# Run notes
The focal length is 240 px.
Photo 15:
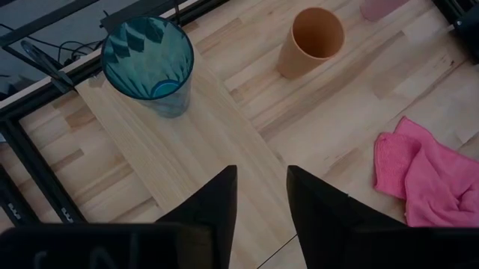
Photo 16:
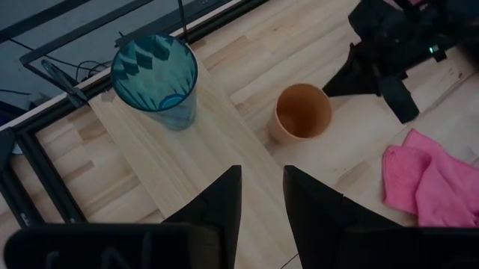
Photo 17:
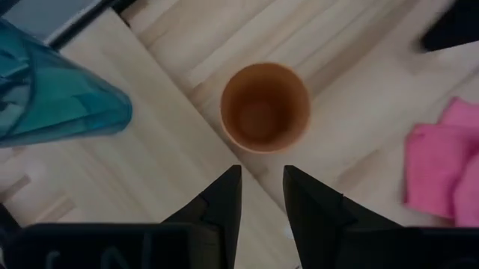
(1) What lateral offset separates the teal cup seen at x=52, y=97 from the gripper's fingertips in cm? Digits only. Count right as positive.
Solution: -14
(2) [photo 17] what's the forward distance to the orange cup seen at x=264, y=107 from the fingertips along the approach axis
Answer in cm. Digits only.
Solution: 24
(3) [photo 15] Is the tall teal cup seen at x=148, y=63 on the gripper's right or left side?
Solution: left
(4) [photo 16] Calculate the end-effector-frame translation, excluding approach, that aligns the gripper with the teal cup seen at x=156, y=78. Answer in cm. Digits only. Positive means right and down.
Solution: [-13, -2]
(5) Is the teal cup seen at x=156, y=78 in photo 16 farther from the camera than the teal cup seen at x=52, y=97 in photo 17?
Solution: Yes.
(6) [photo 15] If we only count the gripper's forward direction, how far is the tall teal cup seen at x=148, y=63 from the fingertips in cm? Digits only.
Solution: 23
